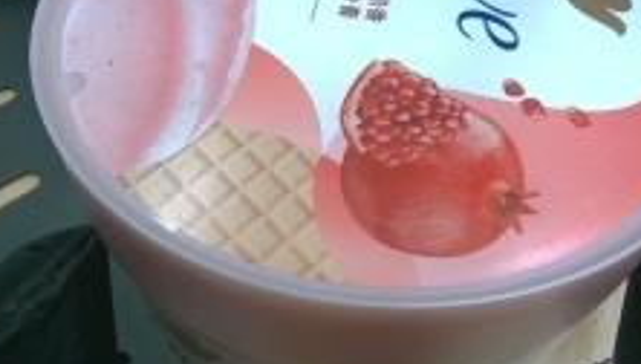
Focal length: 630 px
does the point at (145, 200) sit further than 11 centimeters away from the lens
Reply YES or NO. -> NO
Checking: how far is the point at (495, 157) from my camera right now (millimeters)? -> 70 millimeters
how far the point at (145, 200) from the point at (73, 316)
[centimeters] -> 2.3 centimeters
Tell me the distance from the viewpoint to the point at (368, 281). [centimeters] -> 6.2 centimeters
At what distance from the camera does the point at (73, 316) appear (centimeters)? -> 7.9 centimeters
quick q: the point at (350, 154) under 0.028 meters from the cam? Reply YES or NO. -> NO
